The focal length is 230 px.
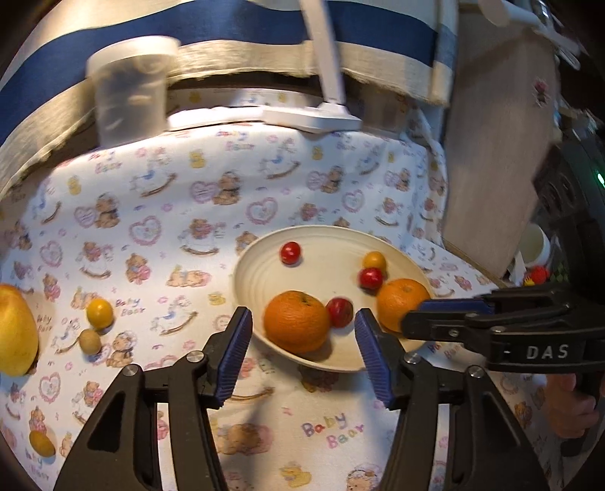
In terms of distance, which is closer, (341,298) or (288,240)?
(341,298)

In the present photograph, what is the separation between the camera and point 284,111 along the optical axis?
0.220 metres

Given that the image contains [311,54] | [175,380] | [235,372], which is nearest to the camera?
[175,380]

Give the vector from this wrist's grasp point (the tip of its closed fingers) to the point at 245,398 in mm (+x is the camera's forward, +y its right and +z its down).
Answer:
(3, -38, 65)

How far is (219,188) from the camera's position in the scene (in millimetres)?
217

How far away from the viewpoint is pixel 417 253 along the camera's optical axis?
0.368 m

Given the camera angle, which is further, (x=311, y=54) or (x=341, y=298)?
(x=311, y=54)

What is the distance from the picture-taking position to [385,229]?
0.330m

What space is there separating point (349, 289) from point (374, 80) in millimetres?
259

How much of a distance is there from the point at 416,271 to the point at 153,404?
9.98 inches

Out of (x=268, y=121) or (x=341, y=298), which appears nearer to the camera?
(x=341, y=298)

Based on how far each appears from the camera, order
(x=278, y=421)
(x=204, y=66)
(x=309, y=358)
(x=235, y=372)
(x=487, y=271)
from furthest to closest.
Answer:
(x=487, y=271), (x=204, y=66), (x=309, y=358), (x=278, y=421), (x=235, y=372)

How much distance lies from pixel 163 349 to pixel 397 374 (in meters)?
0.172

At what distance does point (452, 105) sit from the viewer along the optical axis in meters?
0.282

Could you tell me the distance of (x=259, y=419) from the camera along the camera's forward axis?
0.399ft

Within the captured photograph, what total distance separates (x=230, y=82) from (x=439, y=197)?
38.8 centimetres

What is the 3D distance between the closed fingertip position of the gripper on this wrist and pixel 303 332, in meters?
0.023

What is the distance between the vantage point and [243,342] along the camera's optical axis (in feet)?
0.324

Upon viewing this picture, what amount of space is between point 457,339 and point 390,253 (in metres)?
0.174

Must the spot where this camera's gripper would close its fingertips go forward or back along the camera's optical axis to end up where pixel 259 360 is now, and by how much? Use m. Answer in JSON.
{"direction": "forward", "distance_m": 0.030}

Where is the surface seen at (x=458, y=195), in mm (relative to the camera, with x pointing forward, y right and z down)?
(333, 278, -101)

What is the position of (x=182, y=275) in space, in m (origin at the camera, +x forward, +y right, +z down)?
(0.225, -0.127, 0.025)

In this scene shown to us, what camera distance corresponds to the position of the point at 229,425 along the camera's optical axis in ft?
0.374

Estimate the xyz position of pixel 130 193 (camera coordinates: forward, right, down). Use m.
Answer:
(0.170, -0.161, -0.055)

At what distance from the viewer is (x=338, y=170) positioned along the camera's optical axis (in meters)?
0.275

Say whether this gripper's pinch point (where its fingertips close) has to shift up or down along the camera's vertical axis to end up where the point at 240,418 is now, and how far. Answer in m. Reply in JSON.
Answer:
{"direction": "down", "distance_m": 0.074}

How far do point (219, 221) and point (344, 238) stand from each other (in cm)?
15.1
